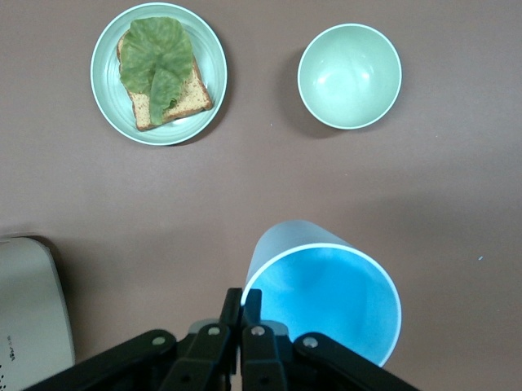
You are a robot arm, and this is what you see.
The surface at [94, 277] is 0cm above the table.
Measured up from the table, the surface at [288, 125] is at 0cm.
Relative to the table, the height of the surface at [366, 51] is 3cm.
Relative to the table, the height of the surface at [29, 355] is 10cm.
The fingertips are 33cm off the table.
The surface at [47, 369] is 7cm above the table.
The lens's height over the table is 48cm.
